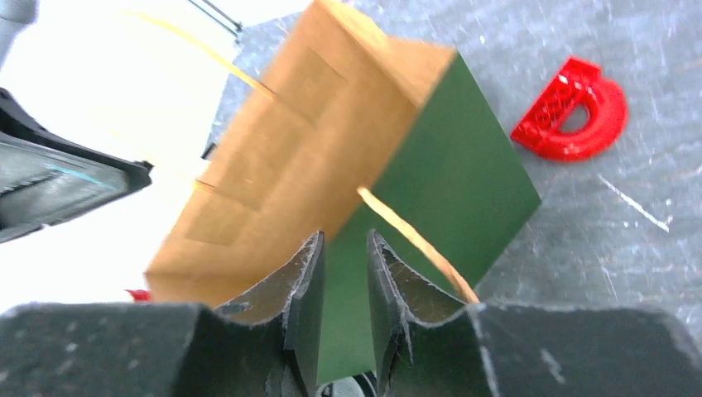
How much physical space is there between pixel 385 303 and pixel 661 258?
331mm

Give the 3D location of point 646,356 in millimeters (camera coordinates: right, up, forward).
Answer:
(26, -13, 30)

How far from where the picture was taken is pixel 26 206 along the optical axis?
20.7 cm

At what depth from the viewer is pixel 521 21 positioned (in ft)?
1.38

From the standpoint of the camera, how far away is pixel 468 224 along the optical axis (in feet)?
0.89

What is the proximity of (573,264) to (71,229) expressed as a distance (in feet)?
2.64

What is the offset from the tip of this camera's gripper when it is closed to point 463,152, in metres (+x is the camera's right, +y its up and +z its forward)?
(0.070, 0.045, 0.062)

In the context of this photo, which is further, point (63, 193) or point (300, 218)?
point (300, 218)

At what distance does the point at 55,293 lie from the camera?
2.169 ft

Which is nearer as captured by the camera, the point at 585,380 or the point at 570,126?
the point at 585,380

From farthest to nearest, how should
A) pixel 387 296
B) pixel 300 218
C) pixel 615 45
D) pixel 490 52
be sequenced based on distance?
pixel 490 52 > pixel 615 45 > pixel 300 218 > pixel 387 296

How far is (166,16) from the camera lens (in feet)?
2.43

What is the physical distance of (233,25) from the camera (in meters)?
0.83

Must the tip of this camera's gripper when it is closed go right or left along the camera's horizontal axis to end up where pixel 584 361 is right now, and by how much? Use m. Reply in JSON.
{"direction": "right", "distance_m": 0.022}

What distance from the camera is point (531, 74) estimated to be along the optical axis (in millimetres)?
397

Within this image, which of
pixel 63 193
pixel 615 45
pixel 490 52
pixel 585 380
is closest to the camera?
pixel 585 380

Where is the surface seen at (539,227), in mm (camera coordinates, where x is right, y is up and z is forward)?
(189, -28, 355)

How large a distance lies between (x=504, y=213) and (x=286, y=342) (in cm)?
28.8

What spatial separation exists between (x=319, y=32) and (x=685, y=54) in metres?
0.34

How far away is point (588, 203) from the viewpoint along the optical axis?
33.5 cm

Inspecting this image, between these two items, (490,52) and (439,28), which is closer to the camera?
(490,52)

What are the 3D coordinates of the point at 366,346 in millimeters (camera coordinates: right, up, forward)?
(13, -108, 262)

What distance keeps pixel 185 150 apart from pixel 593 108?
76.9 cm

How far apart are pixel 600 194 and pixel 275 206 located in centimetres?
29.7

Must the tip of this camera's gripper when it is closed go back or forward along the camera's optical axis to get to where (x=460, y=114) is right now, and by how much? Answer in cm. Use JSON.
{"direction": "forward", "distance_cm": 3.9}

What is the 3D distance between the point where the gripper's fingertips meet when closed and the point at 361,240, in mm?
37

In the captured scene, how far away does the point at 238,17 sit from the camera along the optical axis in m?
0.82
